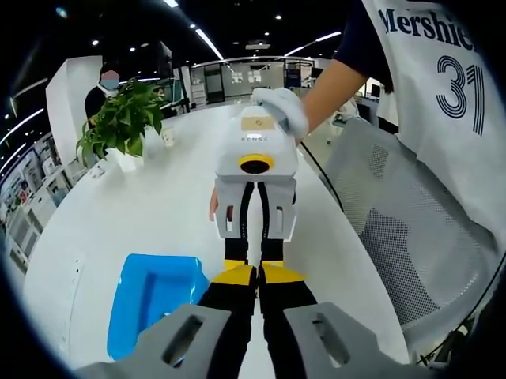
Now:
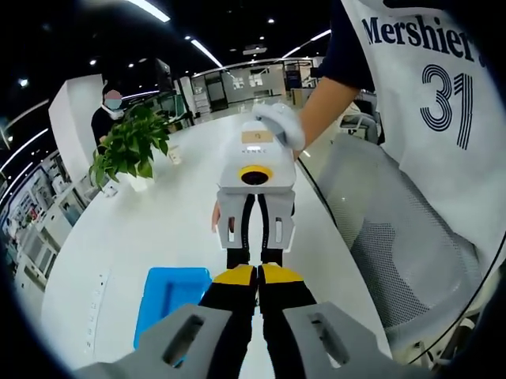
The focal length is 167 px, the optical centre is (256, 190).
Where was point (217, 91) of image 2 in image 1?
[215, 83]
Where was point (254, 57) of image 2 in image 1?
[256, 52]
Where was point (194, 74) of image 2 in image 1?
[194, 65]
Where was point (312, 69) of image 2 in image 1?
[313, 69]
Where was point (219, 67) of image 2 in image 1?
[220, 59]
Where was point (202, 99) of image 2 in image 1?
[199, 91]
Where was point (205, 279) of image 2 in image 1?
[196, 271]
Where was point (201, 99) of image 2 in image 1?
[198, 90]
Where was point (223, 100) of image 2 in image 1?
[220, 93]
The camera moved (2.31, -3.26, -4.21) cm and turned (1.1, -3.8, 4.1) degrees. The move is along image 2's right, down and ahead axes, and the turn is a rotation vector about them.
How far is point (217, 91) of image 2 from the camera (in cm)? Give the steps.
In image 1: (215, 83)
Lens distortion: too large to triangulate
Depth ≈ 533.1 cm
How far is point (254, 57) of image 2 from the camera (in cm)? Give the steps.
In image 1: (256, 52)
Lens distortion: too large to triangulate
Depth ≈ 456.4 cm
